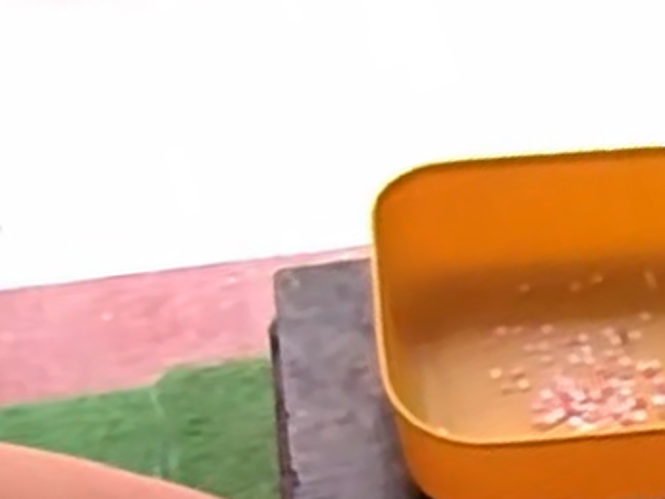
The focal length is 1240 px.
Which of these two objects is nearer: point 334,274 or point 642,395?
point 642,395

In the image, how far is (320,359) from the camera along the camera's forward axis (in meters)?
0.504

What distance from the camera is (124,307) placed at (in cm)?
171.8

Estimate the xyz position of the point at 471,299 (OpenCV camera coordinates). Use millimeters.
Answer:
(58, 21, 517)

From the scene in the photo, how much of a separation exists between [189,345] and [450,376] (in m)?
1.207

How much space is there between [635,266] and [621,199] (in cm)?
3.3

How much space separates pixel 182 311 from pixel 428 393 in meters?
1.218

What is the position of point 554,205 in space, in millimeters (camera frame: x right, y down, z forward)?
(91, -18, 505)

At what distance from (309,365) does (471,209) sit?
0.090 m

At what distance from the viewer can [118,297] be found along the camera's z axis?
1722mm

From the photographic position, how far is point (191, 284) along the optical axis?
5.776 feet

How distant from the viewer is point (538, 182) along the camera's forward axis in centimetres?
49.8

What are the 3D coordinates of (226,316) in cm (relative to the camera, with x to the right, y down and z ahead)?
(-14.3, 9.1, 171.6)

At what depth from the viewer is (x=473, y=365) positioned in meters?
0.489

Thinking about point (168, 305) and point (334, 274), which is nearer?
point (334, 274)

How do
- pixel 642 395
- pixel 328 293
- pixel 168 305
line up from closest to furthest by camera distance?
pixel 642 395
pixel 328 293
pixel 168 305

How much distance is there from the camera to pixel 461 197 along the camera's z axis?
497 millimetres

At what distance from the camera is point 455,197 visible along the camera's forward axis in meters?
0.496

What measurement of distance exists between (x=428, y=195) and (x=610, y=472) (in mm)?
136

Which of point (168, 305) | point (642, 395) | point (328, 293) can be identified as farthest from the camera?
point (168, 305)

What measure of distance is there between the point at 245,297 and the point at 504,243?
121.5cm

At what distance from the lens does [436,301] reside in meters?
0.514
